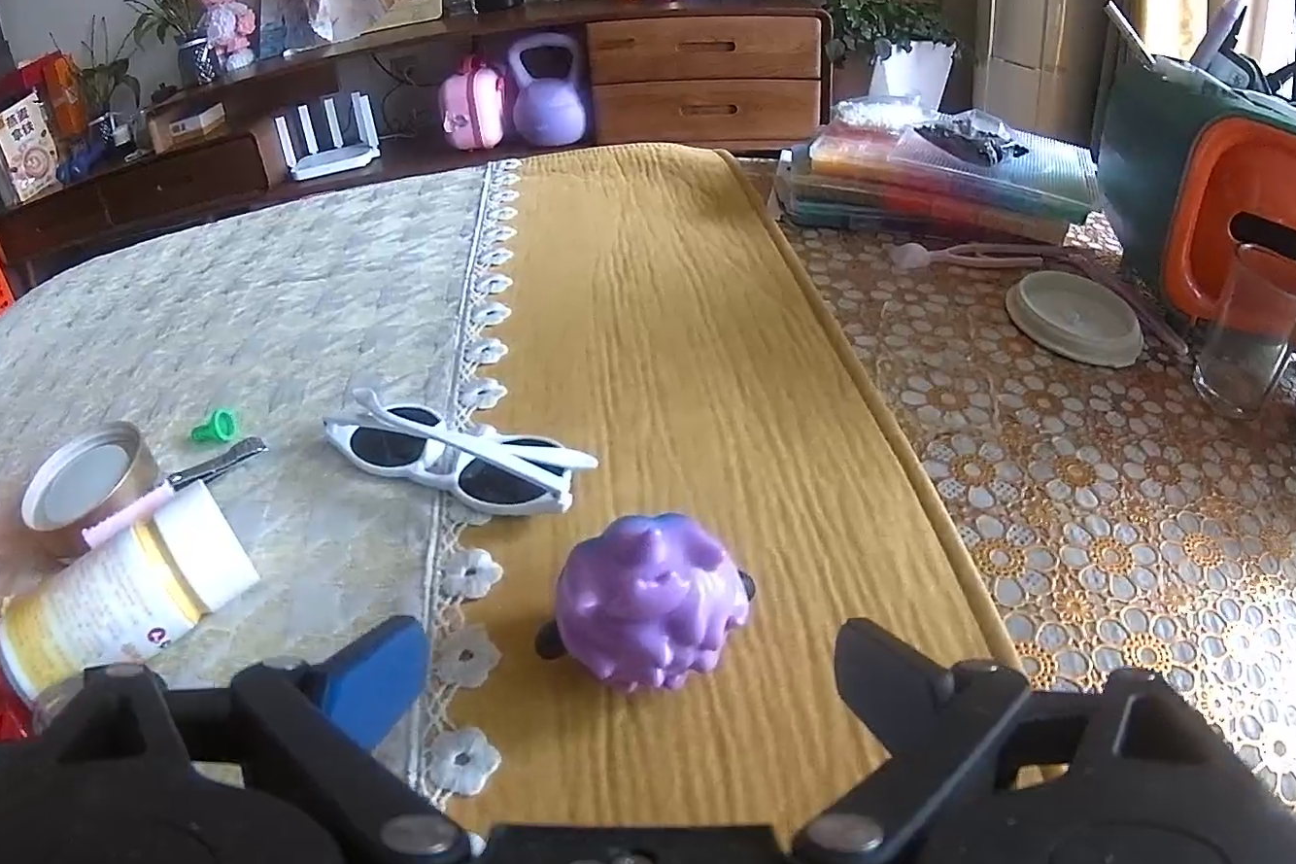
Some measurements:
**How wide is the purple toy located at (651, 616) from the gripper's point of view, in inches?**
1.9 in.

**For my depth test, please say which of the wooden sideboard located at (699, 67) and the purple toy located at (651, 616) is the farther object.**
The wooden sideboard.

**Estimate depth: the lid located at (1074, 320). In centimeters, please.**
33.7 cm.

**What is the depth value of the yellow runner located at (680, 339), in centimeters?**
34.6 cm.

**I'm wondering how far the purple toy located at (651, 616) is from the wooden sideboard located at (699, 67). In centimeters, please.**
150.6 cm.

